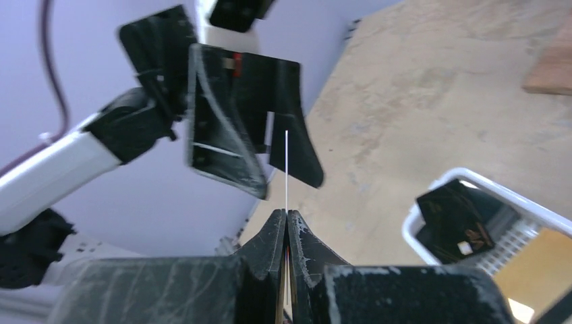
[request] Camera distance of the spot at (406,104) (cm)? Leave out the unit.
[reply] 50.8
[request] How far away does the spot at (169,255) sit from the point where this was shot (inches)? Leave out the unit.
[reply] 30.5
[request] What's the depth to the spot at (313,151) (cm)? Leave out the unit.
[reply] 24.2
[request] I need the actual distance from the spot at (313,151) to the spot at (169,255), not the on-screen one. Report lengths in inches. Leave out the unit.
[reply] 26.7
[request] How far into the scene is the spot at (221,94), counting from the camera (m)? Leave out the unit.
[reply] 0.220
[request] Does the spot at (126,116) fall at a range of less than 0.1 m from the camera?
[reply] nope
